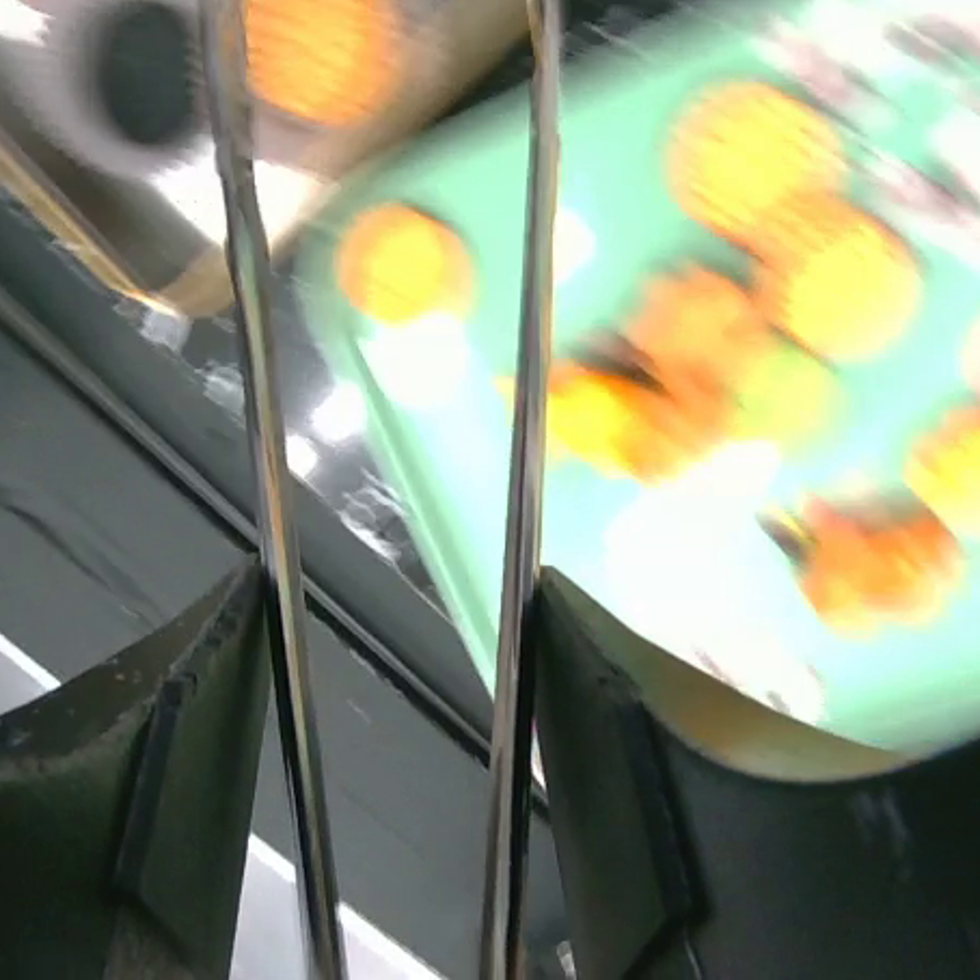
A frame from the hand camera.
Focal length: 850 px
**Question:** Which direction, left or right, do you sweep the orange cookie at (750, 147) to get it closer to the gripper, as the camera sees it?
**Answer:** Left.

**Question:** If the orange cookie at (750, 147) were pushed a little toward the left edge of the frame, would it get farther from the centre?
**Answer:** No.

